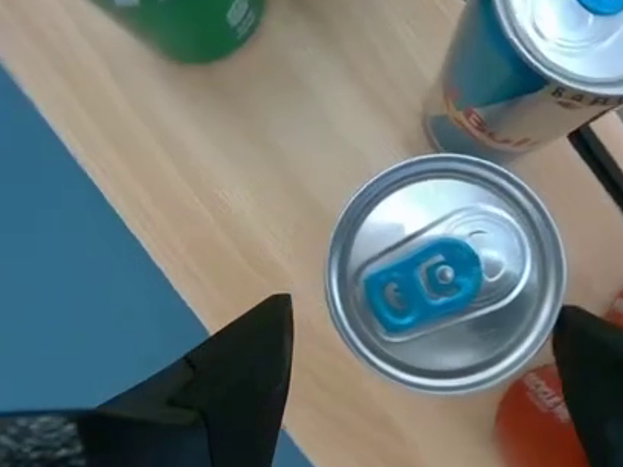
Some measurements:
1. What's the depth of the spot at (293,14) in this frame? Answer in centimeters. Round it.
24 centimeters
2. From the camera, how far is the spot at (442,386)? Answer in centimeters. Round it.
11 centimeters
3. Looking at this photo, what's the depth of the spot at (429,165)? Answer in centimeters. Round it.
11 centimeters
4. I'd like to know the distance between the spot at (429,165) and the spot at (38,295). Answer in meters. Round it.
0.27 meters
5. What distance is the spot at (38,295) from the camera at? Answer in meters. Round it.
0.31 meters
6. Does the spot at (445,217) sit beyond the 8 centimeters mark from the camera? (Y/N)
Y
